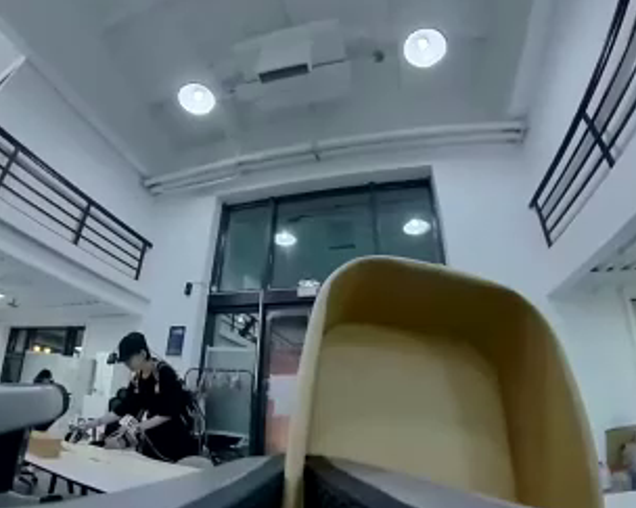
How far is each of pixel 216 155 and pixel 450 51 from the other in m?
3.889

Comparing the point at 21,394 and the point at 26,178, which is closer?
the point at 21,394

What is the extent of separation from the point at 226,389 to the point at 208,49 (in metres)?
4.685

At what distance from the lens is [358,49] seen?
406.8 cm

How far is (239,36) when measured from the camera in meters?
3.837

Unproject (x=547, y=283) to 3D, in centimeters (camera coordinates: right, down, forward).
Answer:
(272.4, 27.4, 332.8)

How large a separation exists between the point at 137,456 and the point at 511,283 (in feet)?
13.261

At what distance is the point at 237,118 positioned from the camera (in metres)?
4.944

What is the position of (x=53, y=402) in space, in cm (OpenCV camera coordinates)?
(-18.0, 9.6, 15.7)

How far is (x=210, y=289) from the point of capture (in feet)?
15.141

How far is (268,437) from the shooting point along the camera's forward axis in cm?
350.0

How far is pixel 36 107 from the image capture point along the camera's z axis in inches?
119.03

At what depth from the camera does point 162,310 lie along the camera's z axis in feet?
14.340

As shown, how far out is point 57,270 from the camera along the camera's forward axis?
310.1 cm

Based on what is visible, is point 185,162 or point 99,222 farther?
point 185,162

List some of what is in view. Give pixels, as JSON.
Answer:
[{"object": "container", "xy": [434, 387]}]

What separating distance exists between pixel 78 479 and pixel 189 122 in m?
5.308
